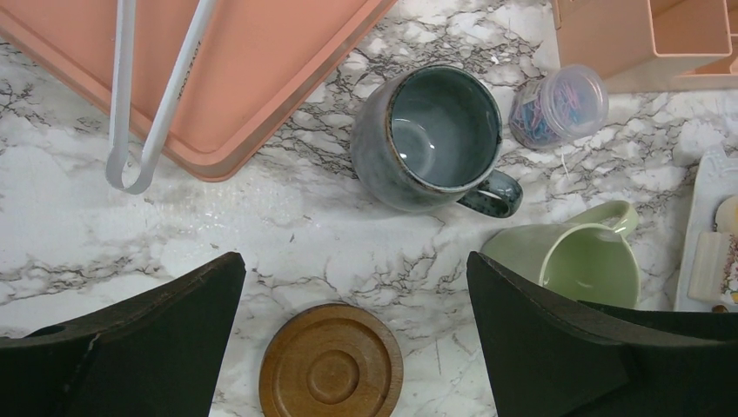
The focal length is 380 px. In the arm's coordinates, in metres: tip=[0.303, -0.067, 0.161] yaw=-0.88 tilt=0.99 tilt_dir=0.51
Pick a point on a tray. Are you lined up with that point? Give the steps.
Tray: pixel (288, 78)
Going straight down, the gripper lands at: (310, 254)
Gap right in the image ≈ -0.020 m
Gap up in the image ≈ 0.126 m
Image right, in the arm's axes = (cos(yaw), sin(yaw)) = (cos(-0.88), sin(-0.88)) = (0.637, -0.771)
Image up, in the arm's axes = (-sin(yaw), cos(yaw)) = (0.771, 0.637)
Move = gap right · image right + gap up · image up = -0.020 · (0.637, -0.771) + 0.126 · (0.771, 0.637) = (0.084, 0.096) m
Goal = tip + move = (0.303, -0.067) + (0.084, 0.096) = (0.387, 0.029) m
Length of the move = √(0.084² + 0.096²) = 0.128 m
Lined up (within 0.02 m)? 0.128 ≥ 0.02, so no
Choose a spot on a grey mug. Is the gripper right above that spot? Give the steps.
Grey mug: pixel (430, 140)
Going straight down, the gripper lands at: (310, 254)
Gap right in the image ≈ 0.095 m
Gap up in the image ≈ 0.093 m
Image right, in the arm's axes = (cos(yaw), sin(yaw)) = (cos(-0.88), sin(-0.88)) = (0.637, -0.771)
Image up, in the arm's axes = (-sin(yaw), cos(yaw)) = (0.771, 0.637)
Move = gap right · image right + gap up · image up = 0.095 · (0.637, -0.771) + 0.093 · (0.771, 0.637) = (0.132, -0.014) m
Goal = tip + move = (0.303, -0.067) + (0.132, -0.014) = (0.435, -0.081) m
Length of the move = √(0.132² + (-0.014)²) = 0.133 m
Lined up (within 0.02 m)? 0.133 ≥ 0.02, so no
